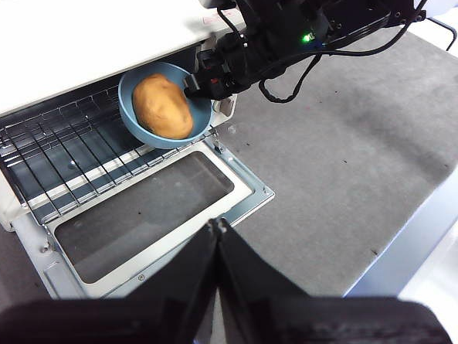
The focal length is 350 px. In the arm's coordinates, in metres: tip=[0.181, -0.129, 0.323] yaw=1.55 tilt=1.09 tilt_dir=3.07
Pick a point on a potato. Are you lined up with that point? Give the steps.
Potato: at (162, 106)
Where the gripper would land if it went straight down: below the image
Error right in the image ~ -0.052 m
Error up in the image ~ 0.275 m
Image right, in the arm's axes = (cos(yaw), sin(yaw)) = (cos(1.55), sin(1.55)) = (0.021, 1.000)
Image up, in the arm's axes = (-sin(yaw), cos(yaw)) = (-1.000, 0.021)
Move = error right * image right + error up * image up = -0.052 * (0.021, 1.000) + 0.275 * (-1.000, 0.021) = (-0.276, -0.046) m
New position = tip + move = (0.181, -0.129) + (-0.276, -0.046) = (-0.095, -0.175) m
Length of the move = sqrt((-0.276)**2 + (-0.046)**2) = 0.280 m
Lined up (within 0.02 m)? 0.280 >= 0.02, so no
